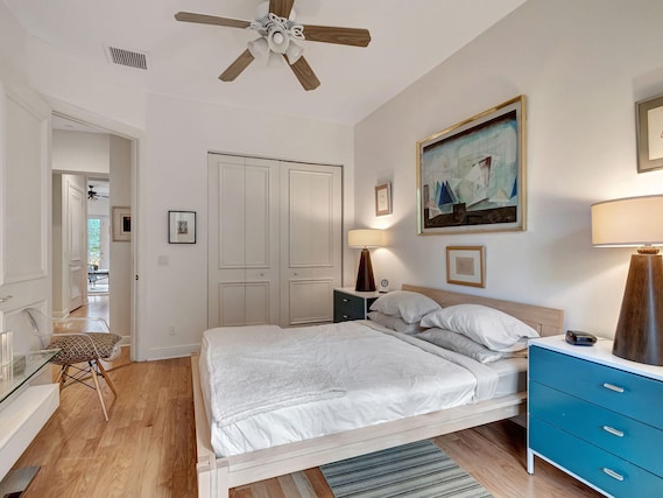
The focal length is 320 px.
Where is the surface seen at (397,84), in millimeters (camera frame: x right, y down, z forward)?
(673, -1686, 3307)

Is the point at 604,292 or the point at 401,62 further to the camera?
the point at 401,62

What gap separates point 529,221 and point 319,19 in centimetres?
206

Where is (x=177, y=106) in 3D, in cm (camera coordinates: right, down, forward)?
(-171, -157, 347)

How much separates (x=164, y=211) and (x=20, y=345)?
1736mm

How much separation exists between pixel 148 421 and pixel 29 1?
9.79ft

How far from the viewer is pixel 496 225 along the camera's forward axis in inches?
95.9

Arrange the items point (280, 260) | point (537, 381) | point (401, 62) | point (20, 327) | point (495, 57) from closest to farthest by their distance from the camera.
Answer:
1. point (537, 381)
2. point (20, 327)
3. point (495, 57)
4. point (401, 62)
5. point (280, 260)

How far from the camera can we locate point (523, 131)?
7.33ft

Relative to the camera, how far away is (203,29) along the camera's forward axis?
7.89ft

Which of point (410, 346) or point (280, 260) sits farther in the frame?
point (280, 260)

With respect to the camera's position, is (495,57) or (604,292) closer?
(604,292)

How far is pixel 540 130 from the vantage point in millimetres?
2168

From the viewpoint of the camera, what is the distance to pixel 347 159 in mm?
4402

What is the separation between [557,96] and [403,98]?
1.62 meters

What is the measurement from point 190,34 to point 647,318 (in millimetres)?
3320

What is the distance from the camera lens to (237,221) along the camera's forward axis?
12.5 feet

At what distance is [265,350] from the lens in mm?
1999

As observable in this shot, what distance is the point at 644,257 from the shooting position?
1465mm

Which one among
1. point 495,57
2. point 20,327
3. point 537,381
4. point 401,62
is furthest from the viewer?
point 401,62

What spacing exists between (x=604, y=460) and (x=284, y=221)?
135 inches

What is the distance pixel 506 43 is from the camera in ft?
7.76

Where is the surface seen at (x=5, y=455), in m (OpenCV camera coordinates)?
(-1.31, 0.83, 1.23)
